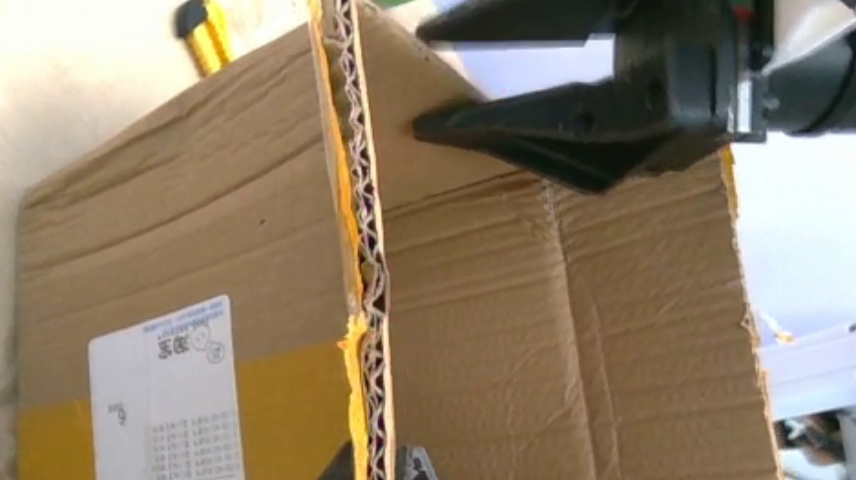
> To move the white shipping label seen at [170, 477] closer to the middle of the picture, which way would it have to go, right or left?
right
> Taking rightward in the camera view as positive, is the sideways position of the white shipping label seen at [170, 477] minus that of the gripper negative or positive?
negative
